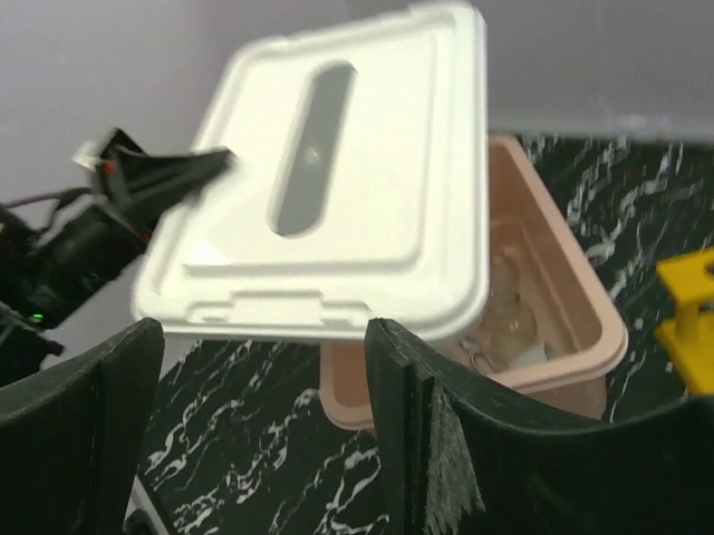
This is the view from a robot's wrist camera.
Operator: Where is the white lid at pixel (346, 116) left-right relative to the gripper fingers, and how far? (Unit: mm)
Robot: right 49 mm
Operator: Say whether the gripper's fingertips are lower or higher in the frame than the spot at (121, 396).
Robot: higher
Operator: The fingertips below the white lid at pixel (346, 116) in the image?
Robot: yes
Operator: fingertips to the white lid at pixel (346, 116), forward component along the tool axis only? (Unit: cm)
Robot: about 20.1 cm
